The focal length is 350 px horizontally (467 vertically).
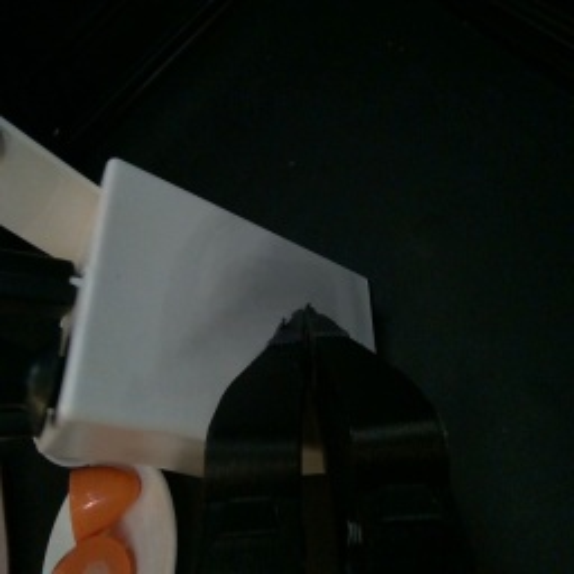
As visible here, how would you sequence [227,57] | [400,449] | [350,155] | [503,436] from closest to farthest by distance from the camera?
[400,449], [503,436], [350,155], [227,57]

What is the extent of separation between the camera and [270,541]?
0.067 m

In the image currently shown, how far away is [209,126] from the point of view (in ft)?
1.140

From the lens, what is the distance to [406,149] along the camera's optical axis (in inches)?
10.27

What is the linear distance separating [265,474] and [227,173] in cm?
27.0

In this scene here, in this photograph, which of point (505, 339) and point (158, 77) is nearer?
point (505, 339)

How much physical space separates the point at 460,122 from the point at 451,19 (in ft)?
0.285

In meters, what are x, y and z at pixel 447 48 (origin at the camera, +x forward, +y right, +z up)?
(0.282, 0.128, 0.144)

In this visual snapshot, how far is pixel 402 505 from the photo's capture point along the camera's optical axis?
0.232 feet

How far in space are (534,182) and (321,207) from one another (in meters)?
0.139

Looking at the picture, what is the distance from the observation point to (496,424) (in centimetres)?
18.3

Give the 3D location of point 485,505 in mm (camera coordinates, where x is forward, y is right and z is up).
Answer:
(173, 97, -82)

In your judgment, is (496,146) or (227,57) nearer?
(496,146)

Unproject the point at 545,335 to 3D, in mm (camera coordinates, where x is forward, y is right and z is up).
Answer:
(189, 140, -20)

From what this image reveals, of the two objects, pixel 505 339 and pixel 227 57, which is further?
pixel 227 57

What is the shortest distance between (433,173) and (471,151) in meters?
0.028

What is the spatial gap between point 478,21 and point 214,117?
0.238m

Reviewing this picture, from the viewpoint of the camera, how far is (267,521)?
0.229ft

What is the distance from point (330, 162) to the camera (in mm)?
281

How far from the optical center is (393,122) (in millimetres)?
274

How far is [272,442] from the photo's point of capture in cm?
7.3

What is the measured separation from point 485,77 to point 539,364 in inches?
6.51

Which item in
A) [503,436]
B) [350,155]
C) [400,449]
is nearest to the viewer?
[400,449]
